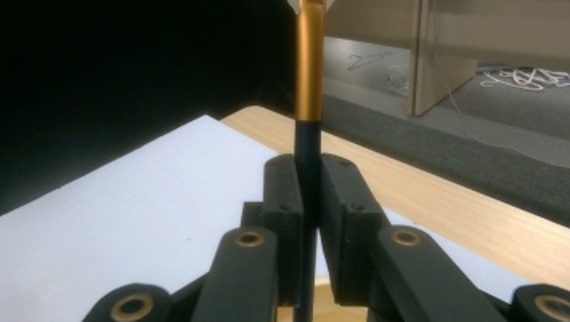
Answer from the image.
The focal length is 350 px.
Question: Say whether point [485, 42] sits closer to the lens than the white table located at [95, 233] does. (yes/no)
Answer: No

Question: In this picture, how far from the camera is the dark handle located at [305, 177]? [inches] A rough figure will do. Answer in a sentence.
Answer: The camera is separated from the dark handle located at [305, 177] by 4 inches.

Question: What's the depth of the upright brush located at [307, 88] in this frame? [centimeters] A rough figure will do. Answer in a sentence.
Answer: The z-distance from the camera to the upright brush located at [307, 88] is 8 centimeters.

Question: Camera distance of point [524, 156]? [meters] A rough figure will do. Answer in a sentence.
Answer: Point [524, 156] sits 1.35 meters from the camera.

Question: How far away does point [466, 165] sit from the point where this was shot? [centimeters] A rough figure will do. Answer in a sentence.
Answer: Relative to the camera, point [466, 165] sits at a depth of 154 centimeters.

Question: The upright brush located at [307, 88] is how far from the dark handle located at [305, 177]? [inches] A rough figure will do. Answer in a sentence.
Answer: Measured in 3D, the distance from the dark handle located at [305, 177] to the upright brush located at [307, 88] is 1 inch.

